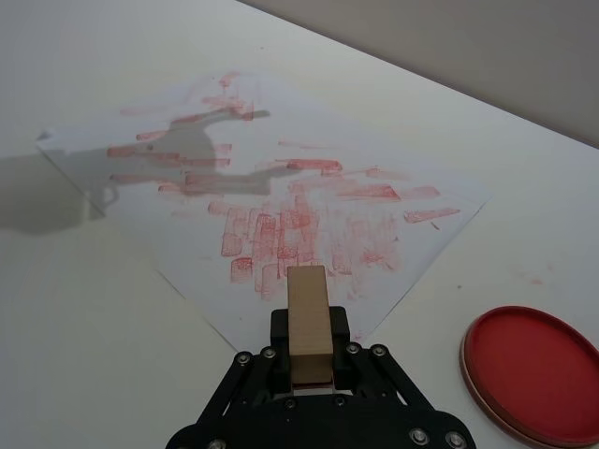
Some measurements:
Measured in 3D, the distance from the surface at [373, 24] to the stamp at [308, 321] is 367 millimeters.
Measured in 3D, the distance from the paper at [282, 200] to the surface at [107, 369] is 138 millimeters.
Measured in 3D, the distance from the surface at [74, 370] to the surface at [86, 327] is 21 millimeters.
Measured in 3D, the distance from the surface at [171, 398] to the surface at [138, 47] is 391 millimeters.
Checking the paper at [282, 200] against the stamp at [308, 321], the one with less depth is the stamp.
